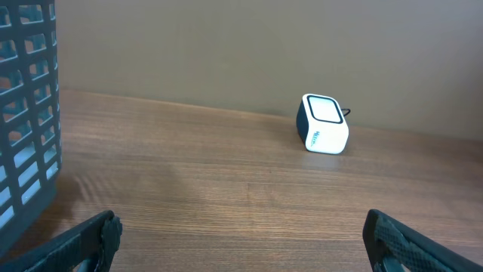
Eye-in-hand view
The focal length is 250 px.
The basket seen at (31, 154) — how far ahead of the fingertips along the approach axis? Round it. 12 centimetres forward.
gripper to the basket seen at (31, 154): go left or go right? Left.
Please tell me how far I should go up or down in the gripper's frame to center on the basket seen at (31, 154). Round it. 4 centimetres down.
